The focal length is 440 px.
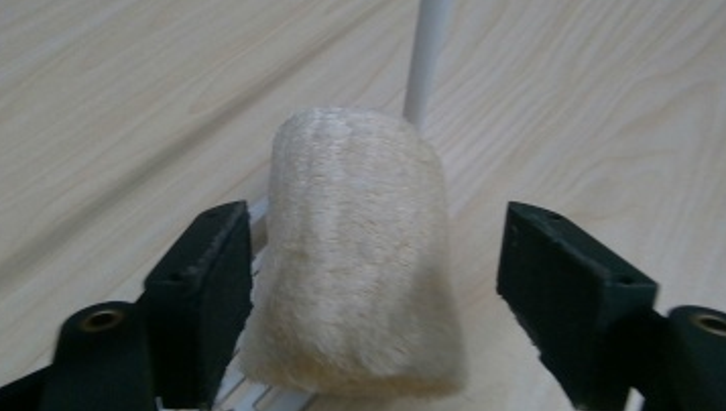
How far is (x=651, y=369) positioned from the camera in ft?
0.228

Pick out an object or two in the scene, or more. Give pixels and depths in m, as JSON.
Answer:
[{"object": "cream fuzzy roll", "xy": [354, 257], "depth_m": 0.117}]

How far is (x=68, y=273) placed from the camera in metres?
0.172

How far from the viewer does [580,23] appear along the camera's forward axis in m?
0.260

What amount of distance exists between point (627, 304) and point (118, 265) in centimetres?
17.6

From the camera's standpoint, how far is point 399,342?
11.1 centimetres

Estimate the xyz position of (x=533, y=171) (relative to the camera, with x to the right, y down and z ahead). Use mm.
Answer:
(78, -15, 207)

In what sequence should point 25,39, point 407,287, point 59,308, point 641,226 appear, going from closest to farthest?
point 407,287, point 59,308, point 641,226, point 25,39

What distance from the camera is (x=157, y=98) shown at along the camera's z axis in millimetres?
219

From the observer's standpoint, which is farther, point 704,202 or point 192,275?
point 704,202

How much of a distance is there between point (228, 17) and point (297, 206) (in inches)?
7.23

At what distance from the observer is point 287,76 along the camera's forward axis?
0.230m

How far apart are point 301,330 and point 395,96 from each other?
14.8 cm

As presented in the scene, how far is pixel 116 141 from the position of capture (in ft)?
0.672

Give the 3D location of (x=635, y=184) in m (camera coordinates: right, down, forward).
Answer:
(0.123, -0.010, 0.207)

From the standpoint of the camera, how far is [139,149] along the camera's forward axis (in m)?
0.203

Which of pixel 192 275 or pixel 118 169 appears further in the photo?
pixel 118 169

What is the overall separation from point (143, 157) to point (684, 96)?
0.897 ft
